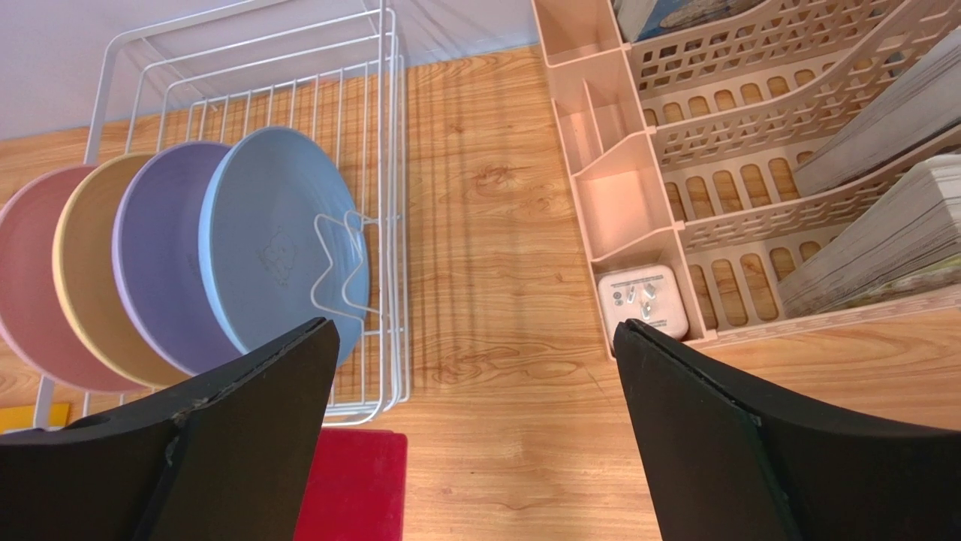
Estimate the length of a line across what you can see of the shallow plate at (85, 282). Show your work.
Real size ≈ 15.4 cm
Edges: (95, 170), (127, 378)
Apparent size = √((127 − 95)² + (378 − 170)²) = 210 px
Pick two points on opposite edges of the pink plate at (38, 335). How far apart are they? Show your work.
Real size ≈ 16.2 cm
Edges: (31, 181), (77, 387)
Apparent size = √((77 − 31)² + (387 − 181)²) = 211 px
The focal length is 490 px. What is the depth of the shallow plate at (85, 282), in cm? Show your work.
Depth = focal length × real size / apparent size = 490 × 15.4 / 210 = 35.9 cm
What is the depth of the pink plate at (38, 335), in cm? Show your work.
Depth = focal length × real size / apparent size = 490 × 16.2 / 211 = 37.6 cm
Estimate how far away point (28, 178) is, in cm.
63.7
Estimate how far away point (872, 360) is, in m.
0.373
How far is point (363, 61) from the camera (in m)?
0.546
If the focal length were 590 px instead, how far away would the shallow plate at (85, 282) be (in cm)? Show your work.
Depth = focal length × real size / apparent size = 590 × 15.4 / 210 = 43.3 cm
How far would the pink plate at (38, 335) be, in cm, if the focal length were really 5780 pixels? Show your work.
Depth = focal length × real size / apparent size = 5780 × 16.2 / 211 = 443.8 cm
